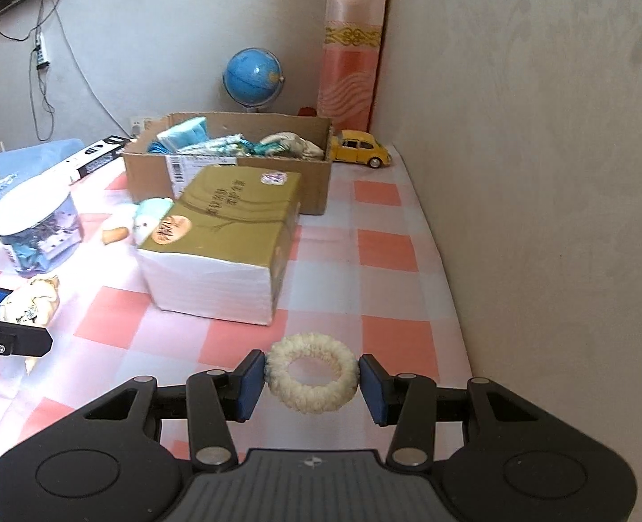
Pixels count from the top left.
**Say the depth of the checked bench at [387, 249]. Answer in cm.**
32

**camera to the surface at [195, 210] distance pls
Answer in cm.**
23

**From where the camera sits, does the surface at [201, 109] lie nearer than the surface at [278, 145]? Return a boolean.**
False

**Is the surface at [537, 250] less than 10 centimetres away from where the picture was taken? Return a boolean.**
False

**What distance separates the surface at [133, 415] from the camera? Answer in cm.**
6

**Is the surface at [595, 340] farther from the camera than the surface at [394, 113], or is it the other way around?**
surface at [394, 113]

